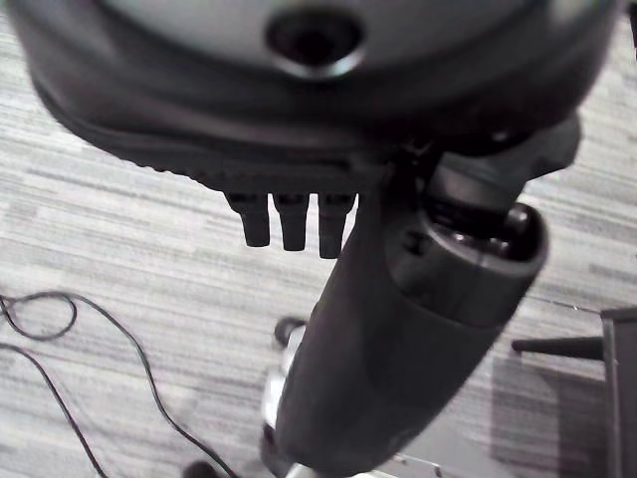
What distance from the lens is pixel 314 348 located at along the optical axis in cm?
10.6

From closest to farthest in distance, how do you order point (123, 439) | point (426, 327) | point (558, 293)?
point (426, 327)
point (123, 439)
point (558, 293)

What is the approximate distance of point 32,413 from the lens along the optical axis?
1.781ft

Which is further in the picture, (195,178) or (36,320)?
(36,320)

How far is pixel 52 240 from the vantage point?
59.8cm

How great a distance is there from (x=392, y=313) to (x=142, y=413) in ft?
2.139

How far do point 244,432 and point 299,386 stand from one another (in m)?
0.539

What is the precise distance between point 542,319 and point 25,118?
1.263m

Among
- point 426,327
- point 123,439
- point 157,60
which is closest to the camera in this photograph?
point 157,60

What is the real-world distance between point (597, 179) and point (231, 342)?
102.8 centimetres

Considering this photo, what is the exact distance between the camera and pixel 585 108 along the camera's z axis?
87.0 cm

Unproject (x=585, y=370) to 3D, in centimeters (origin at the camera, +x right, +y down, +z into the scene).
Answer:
(59.3, 26.7, 67.5)

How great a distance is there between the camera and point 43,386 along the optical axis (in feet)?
1.789

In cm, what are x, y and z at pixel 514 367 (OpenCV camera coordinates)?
(42.1, 25.3, 66.1)

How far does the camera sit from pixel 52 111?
6.1cm

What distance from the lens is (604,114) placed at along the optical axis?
87.4cm

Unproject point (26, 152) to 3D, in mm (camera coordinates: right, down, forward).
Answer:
(-636, -214, 637)

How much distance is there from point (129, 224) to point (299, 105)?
2.294 ft

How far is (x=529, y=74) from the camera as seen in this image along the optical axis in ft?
0.140

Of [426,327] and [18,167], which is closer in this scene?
[426,327]

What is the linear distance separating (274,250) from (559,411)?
0.703 meters

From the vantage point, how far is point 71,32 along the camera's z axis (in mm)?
41

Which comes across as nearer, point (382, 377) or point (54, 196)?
point (382, 377)
